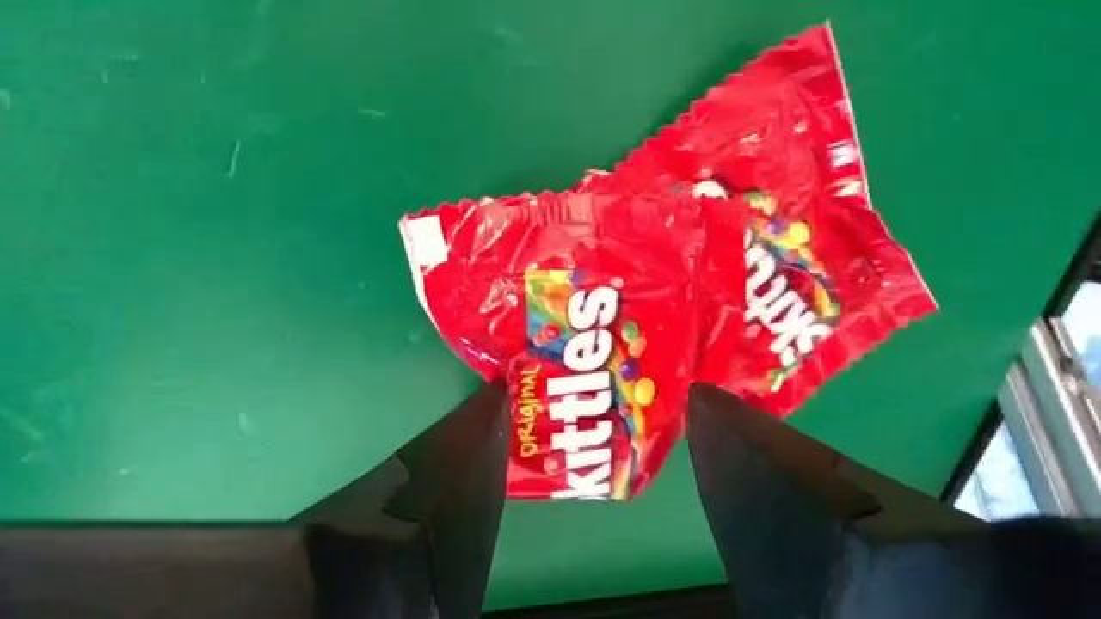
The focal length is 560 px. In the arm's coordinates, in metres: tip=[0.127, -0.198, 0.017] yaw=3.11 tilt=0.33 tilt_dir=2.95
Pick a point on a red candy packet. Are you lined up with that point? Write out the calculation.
Red candy packet: pixel (759, 147)
Where the gripper would land: (595, 397)
Offset right in the picture ≈ 0.036 m
Offset up in the picture ≈ 0.048 m
Picture right, in the arm's axes = (cos(yaw), sin(yaw)) = (cos(3.11), sin(3.11)) = (-1.000, 0.032)
Picture up, in the arm's axes = (-sin(yaw), cos(yaw)) = (-0.032, -1.000)
Move = offset right × picture right + offset up × picture up = 0.036 × (-1.000, 0.032) + 0.048 × (-0.032, -1.000) = (-0.038, -0.047) m
Goal = tip + move = (0.127, -0.198) + (-0.038, -0.047) = (0.089, -0.245) m
Length of the move = √((-0.038)² + (-0.047)²) = 0.060 m
Lined up (within 0.02 m)? 0.060 ≥ 0.02, so no
